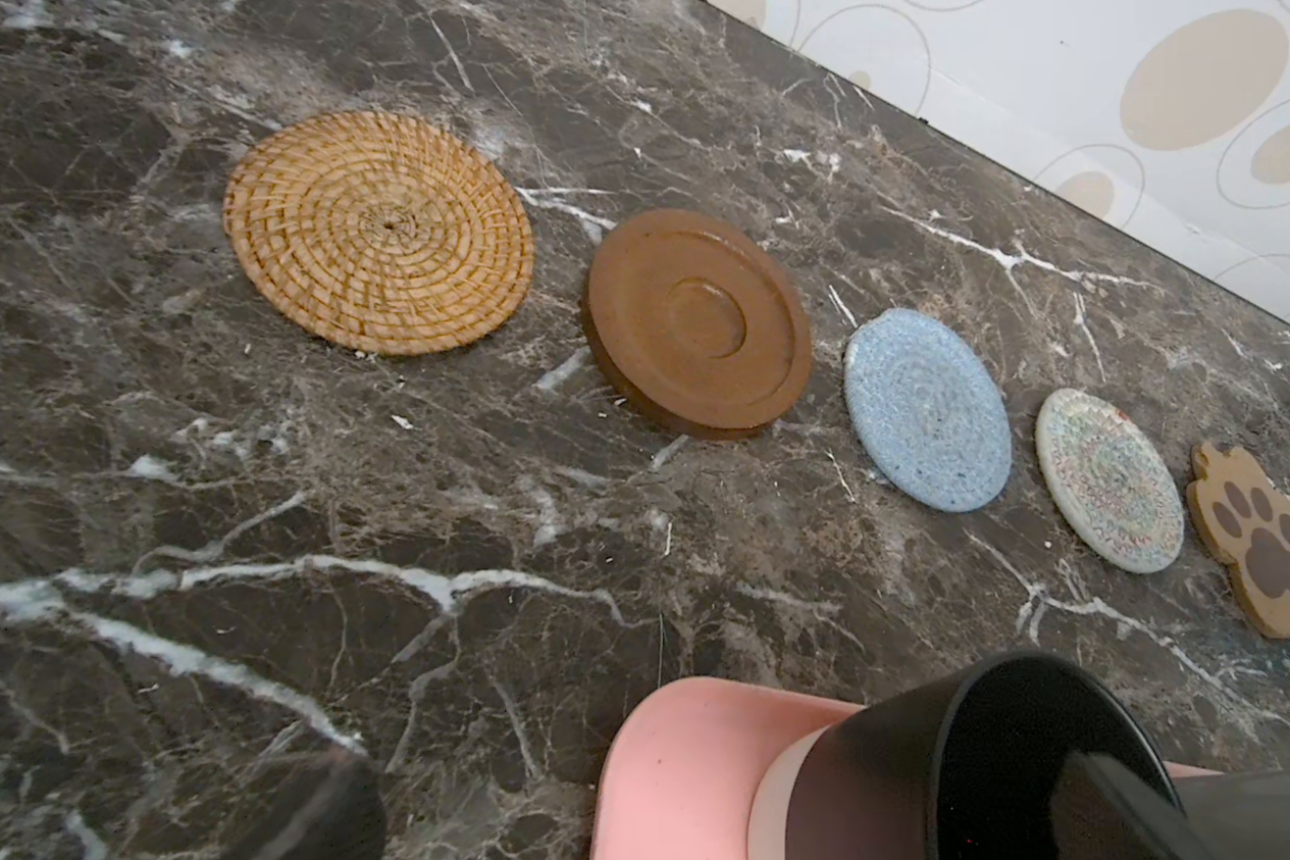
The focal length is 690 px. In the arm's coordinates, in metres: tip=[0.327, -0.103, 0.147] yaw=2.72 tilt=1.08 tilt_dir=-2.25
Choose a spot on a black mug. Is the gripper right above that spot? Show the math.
Black mug: at (903, 841)
Where the gripper would land: (506, 838)
Error right in the picture ≈ 0.067 m
Error up in the picture ≈ -0.002 m
Picture right, in the arm's axes = (cos(yaw), sin(yaw)) = (cos(2.72), sin(2.72)) = (-0.912, 0.409)
Picture up, in the arm's axes = (-sin(yaw), cos(yaw)) = (-0.409, -0.912)
Move = error right × picture right + error up × picture up = 0.067 × (-0.912, 0.409) + (-0.002) × (-0.409, -0.912) = (-0.060, 0.029) m
Target = tip + move = (0.327, -0.103) + (-0.060, 0.029) = (0.267, -0.074) m
Distance to move = √((-0.060)² + 0.029²) = 0.067 m
Lined up (within 0.02 m)? 0.067 ≥ 0.02, so no
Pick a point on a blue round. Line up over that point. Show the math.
Blue round: at (929, 416)
Where the gripper would land: (506, 838)
Error right in the picture ≈ 0.182 m
Error up in the picture ≈ 0.175 m
Picture right, in the arm's axes = (cos(yaw), sin(yaw)) = (cos(2.72), sin(2.72)) = (-0.912, 0.409)
Picture up, in the arm's axes = (-sin(yaw), cos(yaw)) = (-0.409, -0.912)
Move = error right × picture right + error up × picture up = 0.182 × (-0.912, 0.409) + 0.175 × (-0.409, -0.912) = (-0.238, -0.085) m
Target = tip + move = (0.327, -0.103) + (-0.238, -0.085) = (0.089, -0.188) m
Distance to move = √((-0.238)² + (-0.085)²) = 0.253 m
Lined up before moving (within 0.02 m)? 0.253 ≥ 0.02, so no
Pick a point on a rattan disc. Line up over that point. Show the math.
Rattan disc: at (378, 229)
Where the gripper would land: (506, 838)
Error right in the picture ≈ -0.079 m
Error up in the picture ≈ 0.187 m
Picture right, in the arm's axes = (cos(yaw), sin(yaw)) = (cos(2.72), sin(2.72)) = (-0.912, 0.409)
Picture up, in the arm's axes = (-sin(yaw), cos(yaw)) = (-0.409, -0.912)
Move = error right × picture right + error up × picture up = -0.079 × (-0.912, 0.409) + 0.187 × (-0.409, -0.912) = (-0.004, -0.203) m
Target = tip + move = (0.327, -0.103) + (-0.004, -0.203) = (0.323, -0.306) m
Distance to move = √((-0.004)² + (-0.203)²) = 0.203 m
Lined up before moving (within 0.02 m)? 0.203 ≥ 0.02, so no
